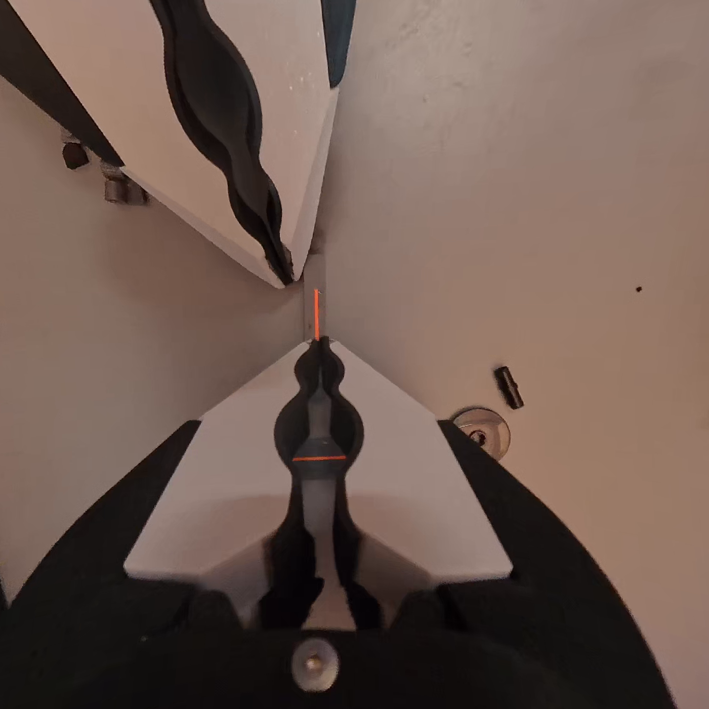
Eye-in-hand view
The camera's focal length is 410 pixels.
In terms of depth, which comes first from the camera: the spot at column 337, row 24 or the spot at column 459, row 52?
the spot at column 337, row 24

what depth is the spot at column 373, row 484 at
0.078 m

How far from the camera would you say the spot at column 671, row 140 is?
0.152 m

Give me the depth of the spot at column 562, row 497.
0.163 m

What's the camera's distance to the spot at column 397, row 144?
0.155 m

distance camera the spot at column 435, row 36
0.152 m

